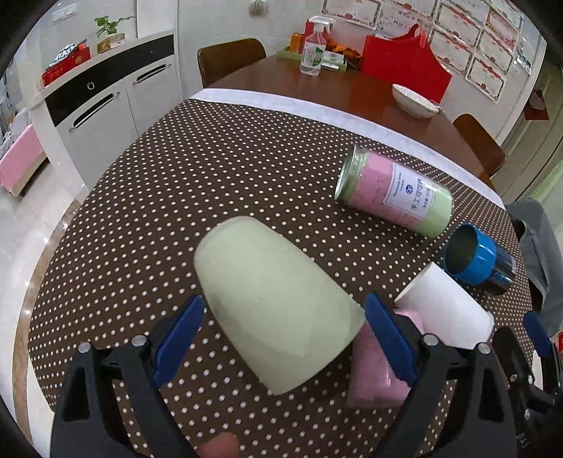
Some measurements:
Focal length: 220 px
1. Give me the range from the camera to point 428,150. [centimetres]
37.8 cm
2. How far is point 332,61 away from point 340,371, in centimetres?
98.5 cm
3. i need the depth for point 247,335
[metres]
0.108 m
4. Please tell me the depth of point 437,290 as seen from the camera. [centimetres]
13.9 cm
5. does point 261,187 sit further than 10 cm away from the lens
Yes
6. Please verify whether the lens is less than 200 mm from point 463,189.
No
